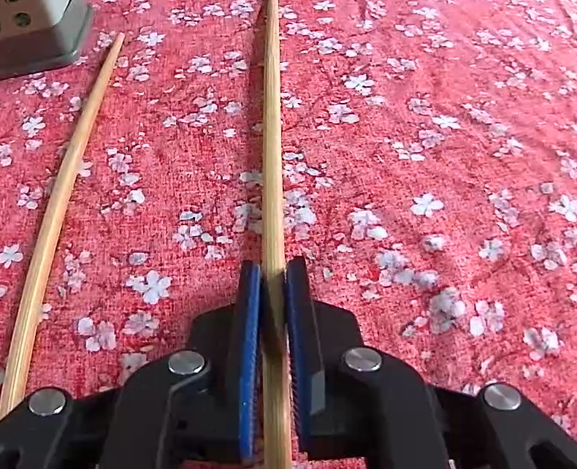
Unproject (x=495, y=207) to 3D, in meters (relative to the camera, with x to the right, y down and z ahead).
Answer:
(0.073, -0.007, 0.149)

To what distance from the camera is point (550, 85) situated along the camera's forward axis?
0.184 m

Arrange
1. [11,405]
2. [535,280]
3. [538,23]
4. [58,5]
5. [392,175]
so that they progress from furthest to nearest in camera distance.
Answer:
[538,23]
[58,5]
[392,175]
[535,280]
[11,405]

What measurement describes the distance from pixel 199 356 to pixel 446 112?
145 millimetres

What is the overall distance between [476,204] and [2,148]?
0.197 meters

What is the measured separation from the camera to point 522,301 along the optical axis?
13.0 cm

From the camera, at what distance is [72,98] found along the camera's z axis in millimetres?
185

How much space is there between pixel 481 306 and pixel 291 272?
0.063 m

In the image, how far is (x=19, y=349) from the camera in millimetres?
120

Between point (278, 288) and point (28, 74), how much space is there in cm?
18.0

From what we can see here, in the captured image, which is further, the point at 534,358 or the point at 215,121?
the point at 215,121

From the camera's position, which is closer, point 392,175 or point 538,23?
point 392,175

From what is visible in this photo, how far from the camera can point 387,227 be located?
147mm

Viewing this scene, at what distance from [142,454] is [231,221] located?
0.327 ft

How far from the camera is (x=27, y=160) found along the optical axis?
167 millimetres

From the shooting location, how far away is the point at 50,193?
0.516ft

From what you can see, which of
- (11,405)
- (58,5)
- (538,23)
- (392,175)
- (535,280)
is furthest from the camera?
(538,23)

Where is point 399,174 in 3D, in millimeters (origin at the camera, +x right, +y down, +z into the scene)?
(40, -21, 158)

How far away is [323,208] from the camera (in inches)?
5.95

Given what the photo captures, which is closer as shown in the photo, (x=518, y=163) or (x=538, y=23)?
(x=518, y=163)

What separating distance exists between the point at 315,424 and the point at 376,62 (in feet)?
0.554

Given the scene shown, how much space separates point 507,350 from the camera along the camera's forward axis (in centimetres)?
12.3

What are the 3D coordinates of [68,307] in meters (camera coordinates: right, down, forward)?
(-0.071, 0.026, 0.133)
